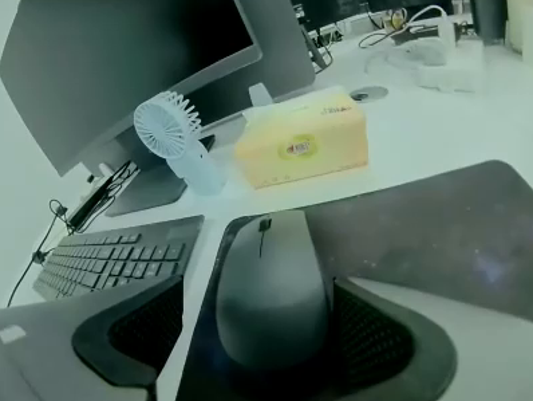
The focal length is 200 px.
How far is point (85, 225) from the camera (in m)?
0.365
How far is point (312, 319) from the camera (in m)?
0.087
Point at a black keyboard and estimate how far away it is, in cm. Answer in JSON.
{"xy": [87, 262], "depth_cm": 21.8}
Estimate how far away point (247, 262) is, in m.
0.102
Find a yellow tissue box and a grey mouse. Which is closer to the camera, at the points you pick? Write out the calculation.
Yellow tissue box: at (308, 136), depth ≈ 16.5 cm
Grey mouse: at (272, 313), depth ≈ 8.2 cm
Depths: 8.2 < 16.5
Closer: grey mouse
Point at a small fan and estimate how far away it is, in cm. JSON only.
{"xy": [165, 121], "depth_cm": 19.2}
